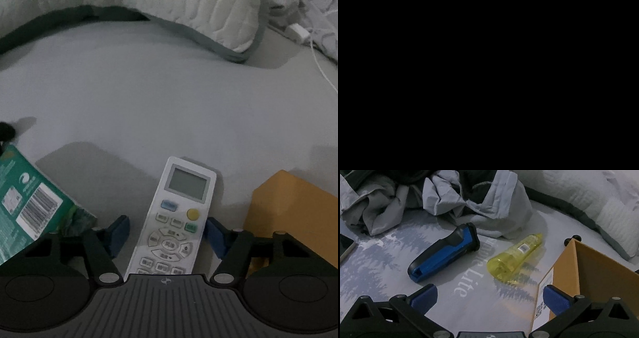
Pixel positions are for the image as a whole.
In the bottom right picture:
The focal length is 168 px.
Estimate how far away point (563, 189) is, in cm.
56.2
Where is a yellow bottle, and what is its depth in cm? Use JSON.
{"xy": [514, 257], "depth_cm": 28.3}
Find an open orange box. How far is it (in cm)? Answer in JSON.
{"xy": [599, 273], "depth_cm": 23.0}
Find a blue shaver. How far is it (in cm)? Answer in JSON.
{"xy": [445, 254], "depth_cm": 24.7}
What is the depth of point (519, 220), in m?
0.380
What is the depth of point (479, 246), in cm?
33.2
